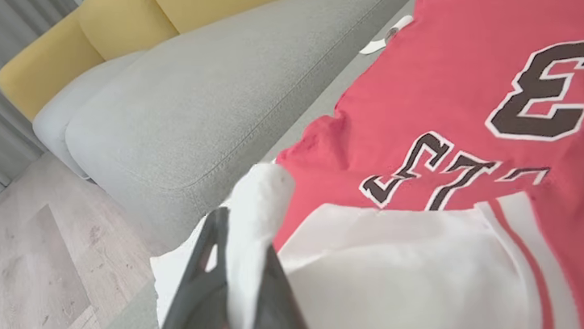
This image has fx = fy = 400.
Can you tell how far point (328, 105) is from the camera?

0.374 meters

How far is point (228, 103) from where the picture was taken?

0.552 meters

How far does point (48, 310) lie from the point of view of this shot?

1.073 meters

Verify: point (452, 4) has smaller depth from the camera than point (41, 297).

Yes

